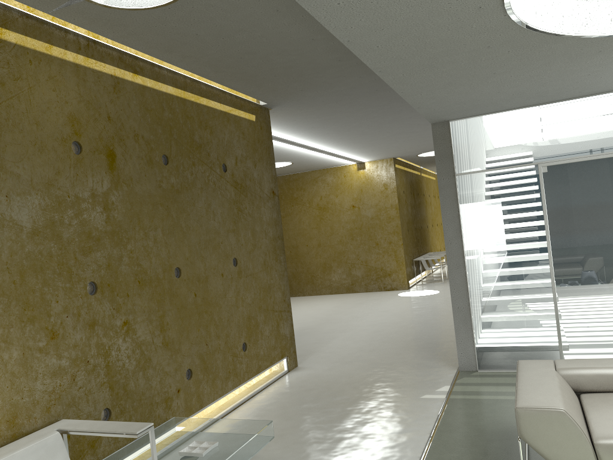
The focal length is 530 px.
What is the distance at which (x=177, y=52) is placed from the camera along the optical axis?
4.47m

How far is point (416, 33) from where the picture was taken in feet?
9.68

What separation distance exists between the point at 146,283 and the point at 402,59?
2.59 meters

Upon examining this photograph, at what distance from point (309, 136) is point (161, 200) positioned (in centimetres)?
481

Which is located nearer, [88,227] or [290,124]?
[88,227]

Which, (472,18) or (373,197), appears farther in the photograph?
(373,197)

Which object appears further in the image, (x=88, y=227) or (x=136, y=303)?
(x=136, y=303)

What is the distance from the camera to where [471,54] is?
11.3 ft

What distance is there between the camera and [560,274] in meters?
5.31

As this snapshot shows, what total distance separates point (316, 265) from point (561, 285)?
29.7 feet

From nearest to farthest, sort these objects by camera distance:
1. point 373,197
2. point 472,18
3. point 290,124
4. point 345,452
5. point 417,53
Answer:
point 472,18 < point 417,53 < point 345,452 < point 290,124 < point 373,197

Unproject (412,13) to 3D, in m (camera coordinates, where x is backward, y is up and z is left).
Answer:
(-2.66, 1.08, -0.53)

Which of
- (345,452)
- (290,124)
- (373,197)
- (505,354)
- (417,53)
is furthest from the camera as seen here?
(373,197)

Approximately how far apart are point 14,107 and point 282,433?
126 inches

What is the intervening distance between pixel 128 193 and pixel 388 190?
9702mm

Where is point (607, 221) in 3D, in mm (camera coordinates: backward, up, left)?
(-5135, 84, -2916)

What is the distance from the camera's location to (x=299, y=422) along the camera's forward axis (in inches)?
186

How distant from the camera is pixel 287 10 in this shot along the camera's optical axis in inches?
153

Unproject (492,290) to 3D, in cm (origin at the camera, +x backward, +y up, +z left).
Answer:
(-560, -63, -196)

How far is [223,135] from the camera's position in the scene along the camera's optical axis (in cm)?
565

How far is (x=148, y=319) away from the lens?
4.26m

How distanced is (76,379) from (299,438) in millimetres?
1831

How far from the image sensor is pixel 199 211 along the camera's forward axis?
16.7 feet
